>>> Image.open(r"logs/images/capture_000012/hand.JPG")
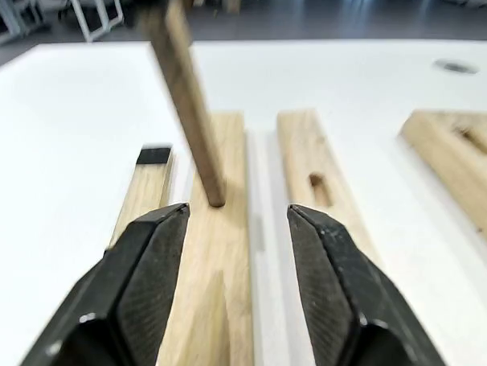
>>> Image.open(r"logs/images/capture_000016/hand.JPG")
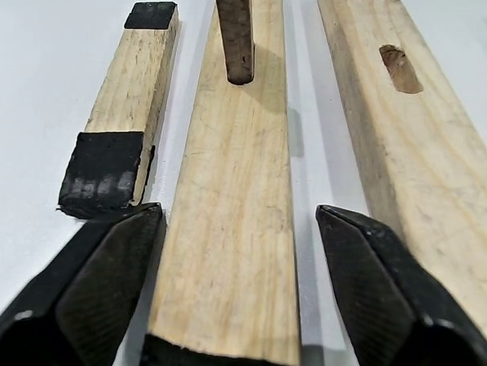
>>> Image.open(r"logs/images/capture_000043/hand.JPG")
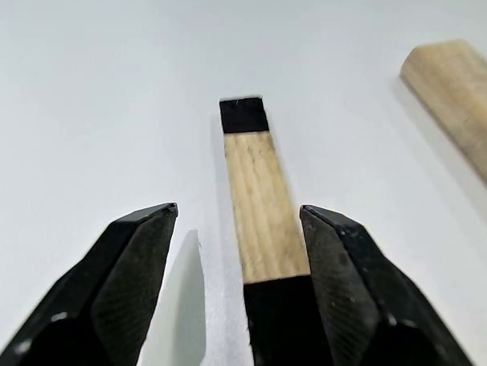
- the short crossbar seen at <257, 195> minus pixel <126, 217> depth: 4 centimetres
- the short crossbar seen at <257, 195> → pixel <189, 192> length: 4 centimetres
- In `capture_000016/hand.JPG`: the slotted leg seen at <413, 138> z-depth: 9 centimetres
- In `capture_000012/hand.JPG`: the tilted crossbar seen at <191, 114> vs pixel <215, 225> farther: pixel <215, 225>
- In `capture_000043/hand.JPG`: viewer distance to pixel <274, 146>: 13 centimetres
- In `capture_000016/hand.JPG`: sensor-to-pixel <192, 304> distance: 7 centimetres
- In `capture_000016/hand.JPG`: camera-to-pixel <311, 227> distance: 10 centimetres
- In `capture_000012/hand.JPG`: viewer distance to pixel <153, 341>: 6 centimetres
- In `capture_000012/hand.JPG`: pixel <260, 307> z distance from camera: 12 centimetres
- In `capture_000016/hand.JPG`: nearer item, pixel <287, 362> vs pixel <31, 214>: pixel <287, 362>
